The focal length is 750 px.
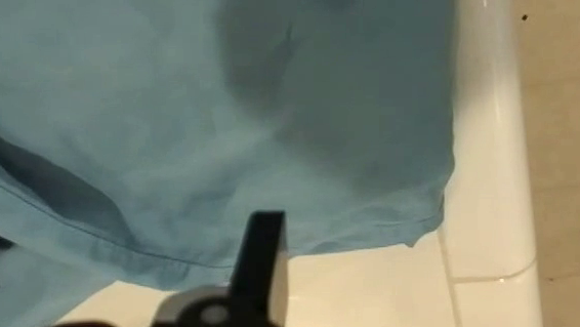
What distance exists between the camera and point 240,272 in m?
0.13

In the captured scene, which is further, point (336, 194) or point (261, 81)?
point (336, 194)

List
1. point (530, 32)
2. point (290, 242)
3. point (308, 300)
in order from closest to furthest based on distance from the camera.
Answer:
point (290, 242) → point (308, 300) → point (530, 32)

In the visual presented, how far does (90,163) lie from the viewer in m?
0.28

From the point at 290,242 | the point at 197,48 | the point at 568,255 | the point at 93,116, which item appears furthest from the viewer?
the point at 568,255

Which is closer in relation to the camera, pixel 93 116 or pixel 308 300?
pixel 93 116

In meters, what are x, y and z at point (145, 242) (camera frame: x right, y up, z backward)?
(-0.055, -0.030, -0.295)

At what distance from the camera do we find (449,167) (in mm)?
273

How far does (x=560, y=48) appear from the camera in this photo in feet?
3.86

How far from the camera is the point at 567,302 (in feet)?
4.86

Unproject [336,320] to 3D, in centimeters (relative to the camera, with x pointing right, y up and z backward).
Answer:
(2.3, -7.5, -36.1)

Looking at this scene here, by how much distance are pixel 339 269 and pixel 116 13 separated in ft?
0.54

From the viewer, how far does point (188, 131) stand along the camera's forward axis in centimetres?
26.3

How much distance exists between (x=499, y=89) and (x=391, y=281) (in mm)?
108

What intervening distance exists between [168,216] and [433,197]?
101 mm

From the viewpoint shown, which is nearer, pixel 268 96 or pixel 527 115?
pixel 268 96

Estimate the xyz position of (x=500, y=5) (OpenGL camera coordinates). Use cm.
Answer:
(7.7, 5.8, -26.9)

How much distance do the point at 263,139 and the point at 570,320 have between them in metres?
1.42

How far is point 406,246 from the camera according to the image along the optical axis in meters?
0.33

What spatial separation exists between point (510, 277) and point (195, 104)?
0.556ft

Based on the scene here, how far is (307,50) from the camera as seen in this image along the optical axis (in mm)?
239

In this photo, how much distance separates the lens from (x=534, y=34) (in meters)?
1.17

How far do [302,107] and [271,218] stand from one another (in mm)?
106
